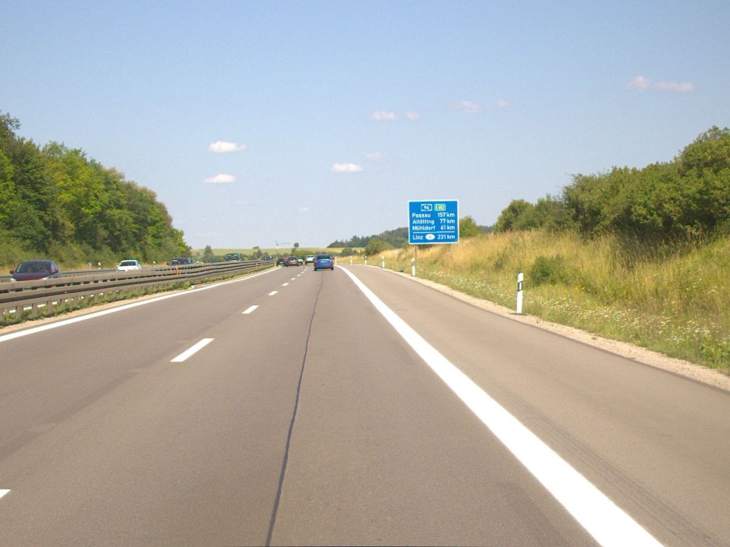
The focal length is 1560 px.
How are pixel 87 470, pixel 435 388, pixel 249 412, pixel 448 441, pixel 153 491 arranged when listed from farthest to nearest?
pixel 435 388, pixel 249 412, pixel 448 441, pixel 87 470, pixel 153 491

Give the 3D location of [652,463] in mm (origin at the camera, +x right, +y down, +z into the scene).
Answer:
(2095, 1376, 11421)

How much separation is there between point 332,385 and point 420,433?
4.78 metres

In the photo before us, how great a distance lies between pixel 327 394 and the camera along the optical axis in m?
16.6

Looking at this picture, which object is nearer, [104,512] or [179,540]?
[179,540]

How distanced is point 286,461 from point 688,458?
3.01 m

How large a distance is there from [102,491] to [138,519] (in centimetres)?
113

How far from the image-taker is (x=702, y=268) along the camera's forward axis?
36025 millimetres

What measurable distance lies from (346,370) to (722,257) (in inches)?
734

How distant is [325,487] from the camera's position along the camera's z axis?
1013 cm

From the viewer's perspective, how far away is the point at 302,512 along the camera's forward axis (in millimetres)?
9130

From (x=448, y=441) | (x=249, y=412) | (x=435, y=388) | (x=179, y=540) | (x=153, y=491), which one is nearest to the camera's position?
(x=179, y=540)

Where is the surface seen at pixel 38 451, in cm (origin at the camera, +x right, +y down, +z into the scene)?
(-248, 134, 1182)

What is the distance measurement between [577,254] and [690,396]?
4139 cm

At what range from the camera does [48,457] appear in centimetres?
1154

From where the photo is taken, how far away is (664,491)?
1013 cm

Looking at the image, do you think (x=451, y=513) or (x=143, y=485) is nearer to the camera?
(x=451, y=513)

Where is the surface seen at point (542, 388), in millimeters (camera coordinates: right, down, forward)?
(1997, 1280, 17605)

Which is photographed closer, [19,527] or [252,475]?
[19,527]

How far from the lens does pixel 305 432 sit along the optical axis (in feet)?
43.3

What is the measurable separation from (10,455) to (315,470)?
236cm

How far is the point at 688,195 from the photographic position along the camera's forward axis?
41.7 meters

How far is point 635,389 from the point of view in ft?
57.7
